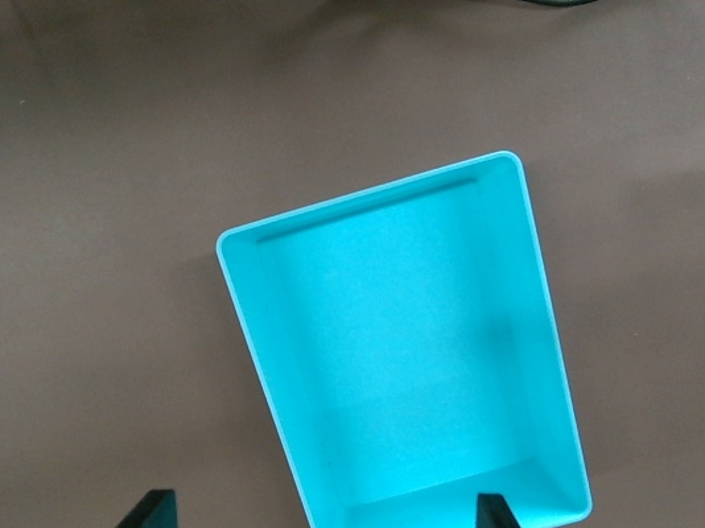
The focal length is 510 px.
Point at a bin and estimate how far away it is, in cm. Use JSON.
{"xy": [403, 370], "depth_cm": 51.4}
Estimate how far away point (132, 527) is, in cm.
12.5
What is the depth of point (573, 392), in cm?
52.2
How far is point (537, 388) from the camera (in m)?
0.473
